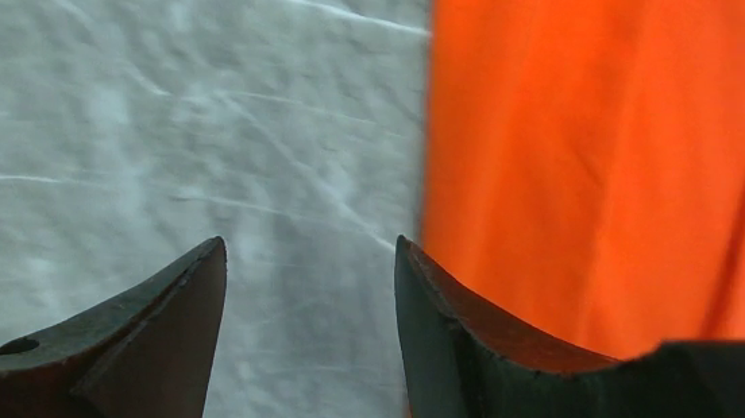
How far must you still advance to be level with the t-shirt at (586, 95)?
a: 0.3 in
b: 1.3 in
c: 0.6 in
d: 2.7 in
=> d
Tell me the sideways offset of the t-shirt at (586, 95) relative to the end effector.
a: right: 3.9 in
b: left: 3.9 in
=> a
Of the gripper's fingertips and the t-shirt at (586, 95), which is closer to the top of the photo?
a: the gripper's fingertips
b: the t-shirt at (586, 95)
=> b
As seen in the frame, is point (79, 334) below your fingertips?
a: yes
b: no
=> a
